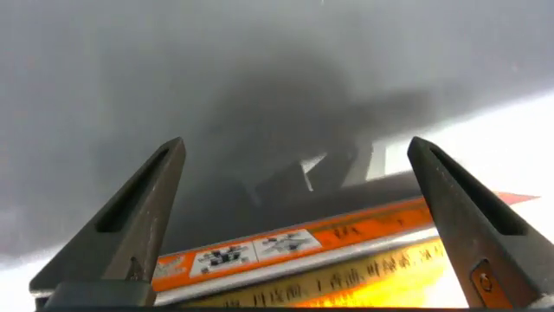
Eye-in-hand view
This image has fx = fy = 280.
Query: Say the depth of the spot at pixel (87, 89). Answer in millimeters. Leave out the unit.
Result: 138
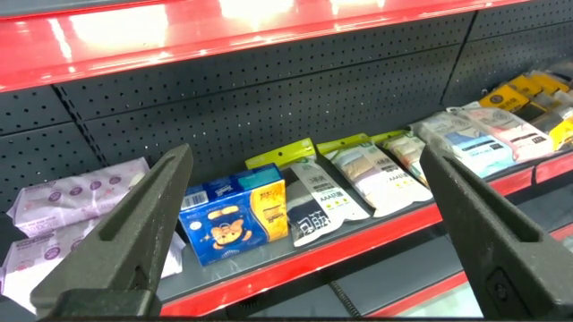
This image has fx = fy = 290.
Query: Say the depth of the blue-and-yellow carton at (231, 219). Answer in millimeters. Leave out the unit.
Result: 447
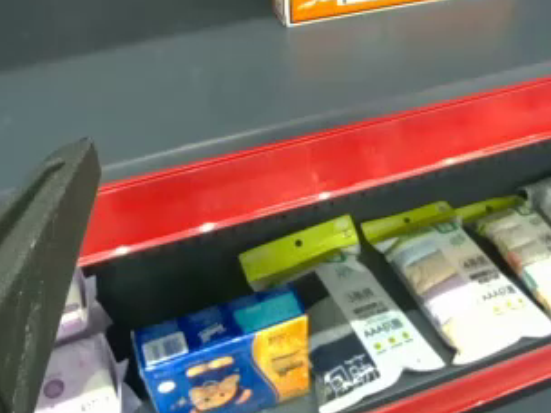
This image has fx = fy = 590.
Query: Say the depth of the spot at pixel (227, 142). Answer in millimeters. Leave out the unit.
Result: 325
